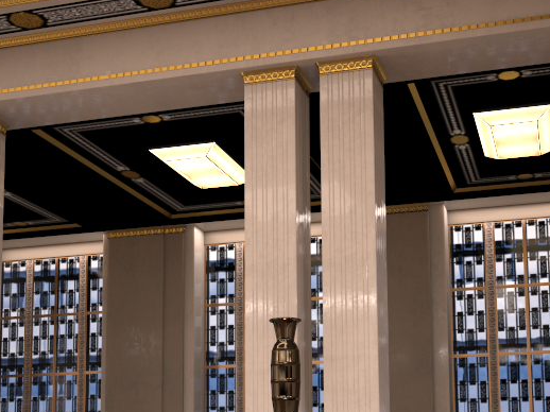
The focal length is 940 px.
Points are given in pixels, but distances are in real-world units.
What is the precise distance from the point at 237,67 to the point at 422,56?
7.89ft

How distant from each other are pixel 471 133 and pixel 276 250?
16.1 feet

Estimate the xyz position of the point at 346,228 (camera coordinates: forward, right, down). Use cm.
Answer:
(1188, 90, 29)

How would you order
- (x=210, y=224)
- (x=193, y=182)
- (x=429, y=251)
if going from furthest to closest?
(x=210, y=224) → (x=429, y=251) → (x=193, y=182)

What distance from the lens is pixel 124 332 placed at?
19.9m

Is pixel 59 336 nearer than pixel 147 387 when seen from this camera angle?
No

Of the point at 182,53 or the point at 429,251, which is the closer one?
the point at 182,53

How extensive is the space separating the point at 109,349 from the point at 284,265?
353 inches

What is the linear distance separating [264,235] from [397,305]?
22.0 feet

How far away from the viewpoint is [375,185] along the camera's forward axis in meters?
12.0

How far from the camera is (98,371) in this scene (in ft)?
67.4

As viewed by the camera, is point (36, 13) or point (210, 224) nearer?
point (36, 13)

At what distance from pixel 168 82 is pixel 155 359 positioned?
8.02 metres

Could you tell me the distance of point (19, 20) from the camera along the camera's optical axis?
13.5 metres

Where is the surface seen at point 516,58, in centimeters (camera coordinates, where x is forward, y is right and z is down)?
(1245, 312, -187)

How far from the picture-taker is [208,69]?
42.3 feet

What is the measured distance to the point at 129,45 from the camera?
13.4 m

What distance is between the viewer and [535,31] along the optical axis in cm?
1172

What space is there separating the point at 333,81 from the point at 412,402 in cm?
765

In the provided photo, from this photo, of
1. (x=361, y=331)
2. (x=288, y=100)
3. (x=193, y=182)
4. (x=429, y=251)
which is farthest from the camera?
(x=429, y=251)

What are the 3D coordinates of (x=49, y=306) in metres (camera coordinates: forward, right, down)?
(21.34, -5.12, 2.27)

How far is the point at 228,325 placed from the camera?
1989cm

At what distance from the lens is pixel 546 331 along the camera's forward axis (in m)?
17.9
